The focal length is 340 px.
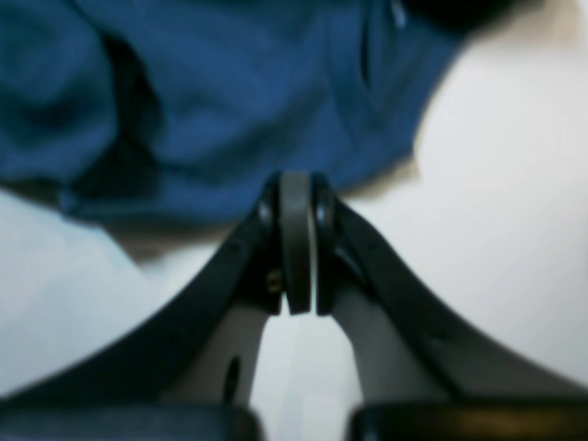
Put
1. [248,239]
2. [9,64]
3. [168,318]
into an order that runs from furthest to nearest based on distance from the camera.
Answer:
[9,64], [248,239], [168,318]

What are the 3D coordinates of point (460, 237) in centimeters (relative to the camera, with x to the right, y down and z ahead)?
(9.1, 1.0, 18.0)

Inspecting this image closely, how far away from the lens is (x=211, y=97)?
0.577ft

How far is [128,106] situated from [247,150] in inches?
2.59

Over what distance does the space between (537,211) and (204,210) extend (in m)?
0.18

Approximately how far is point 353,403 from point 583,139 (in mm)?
194

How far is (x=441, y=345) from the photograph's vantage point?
0.178 ft

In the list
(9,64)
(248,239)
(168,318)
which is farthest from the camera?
(9,64)

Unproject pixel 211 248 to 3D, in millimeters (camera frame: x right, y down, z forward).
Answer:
(-44, 15, 180)

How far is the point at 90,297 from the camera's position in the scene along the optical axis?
180mm

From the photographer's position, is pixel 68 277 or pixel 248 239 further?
pixel 68 277

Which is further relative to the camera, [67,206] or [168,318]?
[67,206]

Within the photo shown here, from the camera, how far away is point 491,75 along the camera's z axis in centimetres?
18.1

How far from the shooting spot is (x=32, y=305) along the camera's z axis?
0.589 feet

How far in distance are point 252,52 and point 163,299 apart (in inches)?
5.48

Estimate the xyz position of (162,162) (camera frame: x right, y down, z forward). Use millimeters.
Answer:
(-68, -30, 177)

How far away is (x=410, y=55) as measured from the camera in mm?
177

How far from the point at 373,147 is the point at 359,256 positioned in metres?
0.11

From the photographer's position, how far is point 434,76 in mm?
178

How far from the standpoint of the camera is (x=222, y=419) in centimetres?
3.7

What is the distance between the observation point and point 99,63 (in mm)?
165

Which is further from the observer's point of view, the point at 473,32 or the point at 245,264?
the point at 473,32
